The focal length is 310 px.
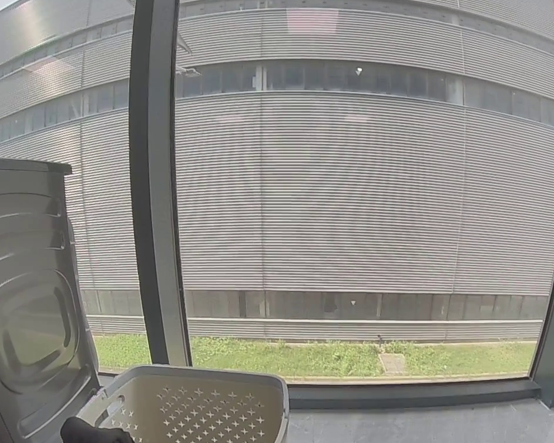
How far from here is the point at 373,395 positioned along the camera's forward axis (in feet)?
3.079

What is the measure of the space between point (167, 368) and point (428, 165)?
3.121 ft

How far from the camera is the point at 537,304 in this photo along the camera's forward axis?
92.9 cm

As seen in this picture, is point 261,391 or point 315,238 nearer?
point 261,391

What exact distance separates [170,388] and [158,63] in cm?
91.7

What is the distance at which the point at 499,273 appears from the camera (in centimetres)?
93.7

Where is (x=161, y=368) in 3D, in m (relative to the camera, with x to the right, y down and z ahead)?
(-0.271, 0.325, 0.621)

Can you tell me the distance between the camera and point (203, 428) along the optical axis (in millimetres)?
609

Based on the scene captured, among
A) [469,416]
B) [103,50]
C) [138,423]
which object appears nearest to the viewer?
[138,423]

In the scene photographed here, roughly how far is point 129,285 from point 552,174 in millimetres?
1594

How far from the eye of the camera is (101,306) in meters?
1.042

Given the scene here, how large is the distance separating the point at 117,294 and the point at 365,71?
111.7 cm

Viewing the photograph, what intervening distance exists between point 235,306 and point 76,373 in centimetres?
54.4

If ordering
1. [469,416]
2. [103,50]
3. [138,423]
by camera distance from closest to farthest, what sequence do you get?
1. [138,423]
2. [469,416]
3. [103,50]

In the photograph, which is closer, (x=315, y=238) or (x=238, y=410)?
(x=238, y=410)

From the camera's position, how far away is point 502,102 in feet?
2.929

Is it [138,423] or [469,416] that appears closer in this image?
[138,423]

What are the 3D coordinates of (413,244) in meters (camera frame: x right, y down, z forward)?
(0.445, 0.060, 0.954)

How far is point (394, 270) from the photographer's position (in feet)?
3.163

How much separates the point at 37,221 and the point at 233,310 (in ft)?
2.138

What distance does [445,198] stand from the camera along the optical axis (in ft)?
3.071

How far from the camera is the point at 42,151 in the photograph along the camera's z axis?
40.08 inches

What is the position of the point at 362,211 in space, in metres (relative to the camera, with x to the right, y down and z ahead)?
(0.267, -0.038, 0.959)
